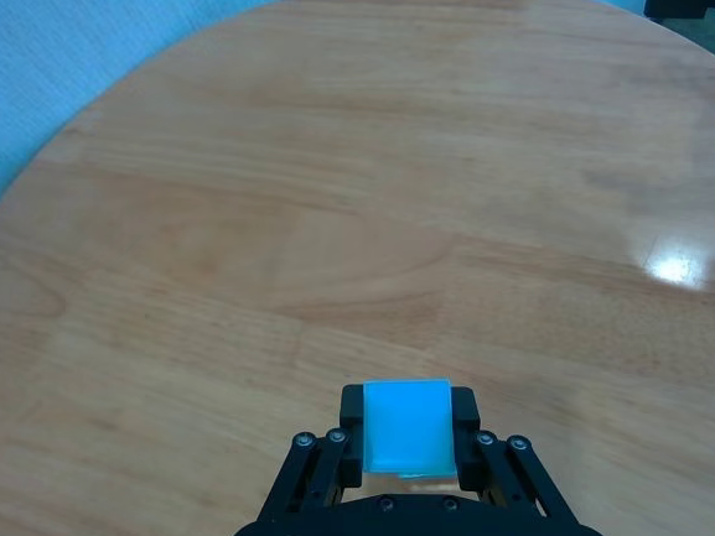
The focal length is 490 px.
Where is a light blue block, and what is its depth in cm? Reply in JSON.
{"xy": [409, 438], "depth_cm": 15.7}
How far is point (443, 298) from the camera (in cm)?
28.2
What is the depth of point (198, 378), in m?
0.287
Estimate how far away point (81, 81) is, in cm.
39.1
